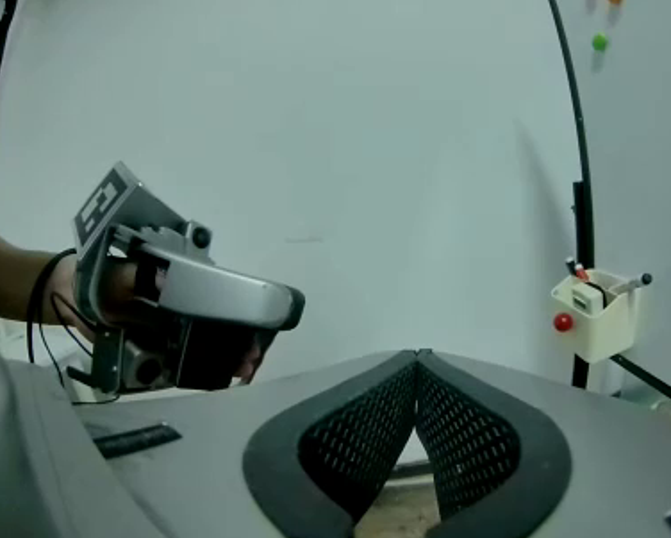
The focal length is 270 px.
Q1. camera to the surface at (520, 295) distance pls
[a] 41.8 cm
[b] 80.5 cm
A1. b

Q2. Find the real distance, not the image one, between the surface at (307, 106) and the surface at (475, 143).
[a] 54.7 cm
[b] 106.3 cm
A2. a

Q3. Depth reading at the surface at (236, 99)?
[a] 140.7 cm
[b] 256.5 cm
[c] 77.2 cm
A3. c

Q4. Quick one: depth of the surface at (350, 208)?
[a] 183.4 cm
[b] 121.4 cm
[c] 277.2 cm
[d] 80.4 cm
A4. d

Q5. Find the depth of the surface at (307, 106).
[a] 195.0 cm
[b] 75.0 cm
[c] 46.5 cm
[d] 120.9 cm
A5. b

